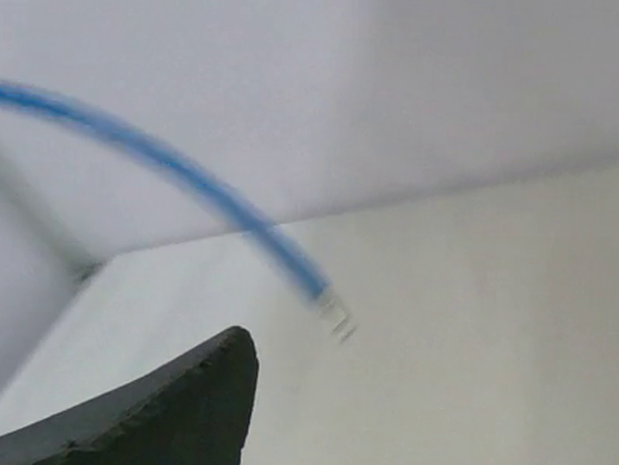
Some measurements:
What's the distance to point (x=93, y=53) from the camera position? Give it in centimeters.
The depth is 87.5 cm.
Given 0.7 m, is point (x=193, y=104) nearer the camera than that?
Nope
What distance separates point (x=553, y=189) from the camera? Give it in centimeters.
Depth: 72.1 cm.
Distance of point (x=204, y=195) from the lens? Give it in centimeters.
It's about 97.2 cm away.
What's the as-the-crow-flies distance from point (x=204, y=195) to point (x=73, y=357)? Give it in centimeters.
Straight line: 26.8 cm.
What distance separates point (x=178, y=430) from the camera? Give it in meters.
Maybe 0.110 m.
